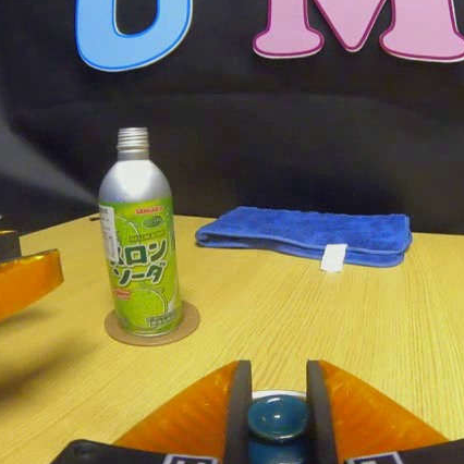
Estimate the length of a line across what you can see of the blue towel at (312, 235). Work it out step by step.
Physical size ≈ 37.7 cm
Endpoints: (197, 230), (409, 241)
Apparent size = √((409 − 197)² + (241 − 230)²) = 212 px
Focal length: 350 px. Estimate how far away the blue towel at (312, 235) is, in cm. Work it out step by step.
Distance from the camera = focal length × physical size ÷ apparent size = 350 × 37.7 ÷ 212 = 62.2 cm
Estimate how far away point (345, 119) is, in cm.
61.1
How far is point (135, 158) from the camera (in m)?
0.28
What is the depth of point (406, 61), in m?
0.53
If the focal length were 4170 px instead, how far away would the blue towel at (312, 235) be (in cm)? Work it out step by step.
Distance from the camera = focal length × physical size ÷ apparent size = 4170 × 37.7 ÷ 212 = 741.6 cm
